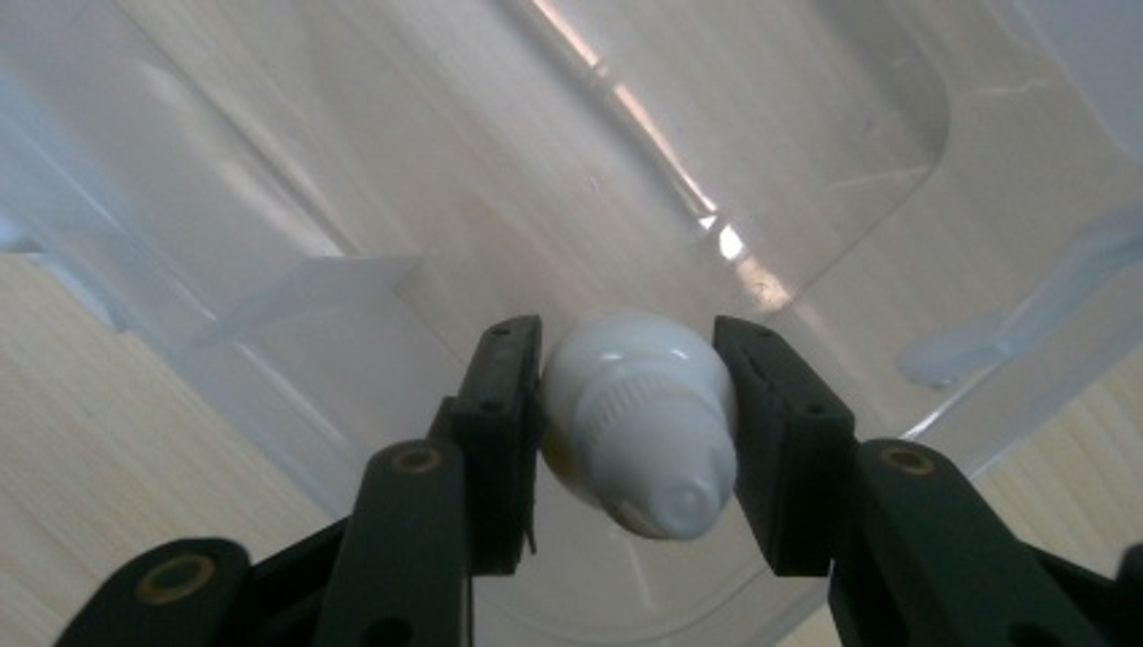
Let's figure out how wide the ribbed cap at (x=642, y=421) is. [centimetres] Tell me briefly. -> 1.8 cm, roughly.
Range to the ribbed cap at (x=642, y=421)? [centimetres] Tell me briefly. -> Approximately 7.4 cm.
